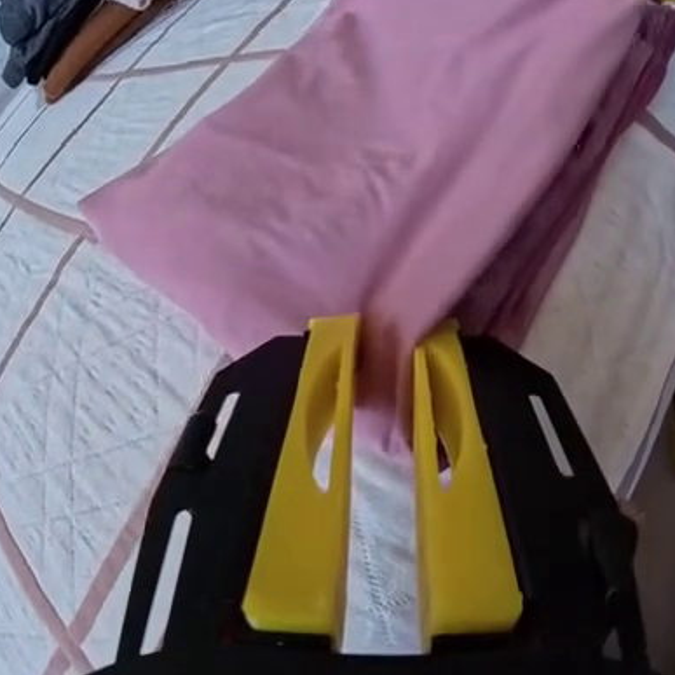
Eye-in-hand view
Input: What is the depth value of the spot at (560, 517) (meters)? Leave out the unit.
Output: 0.072
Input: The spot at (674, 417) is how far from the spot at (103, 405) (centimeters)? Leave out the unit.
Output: 74.4
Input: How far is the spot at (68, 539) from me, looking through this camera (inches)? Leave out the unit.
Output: 9.0
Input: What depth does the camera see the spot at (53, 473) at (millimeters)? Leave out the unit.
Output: 253
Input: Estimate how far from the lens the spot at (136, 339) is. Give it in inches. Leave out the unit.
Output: 10.6
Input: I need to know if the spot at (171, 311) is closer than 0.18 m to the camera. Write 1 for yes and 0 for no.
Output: 0
